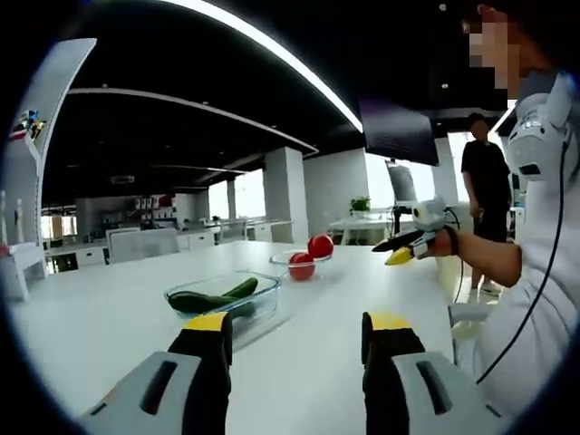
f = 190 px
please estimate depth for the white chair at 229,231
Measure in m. 2.798 m.
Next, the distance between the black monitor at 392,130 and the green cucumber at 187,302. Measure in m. 1.073 m.
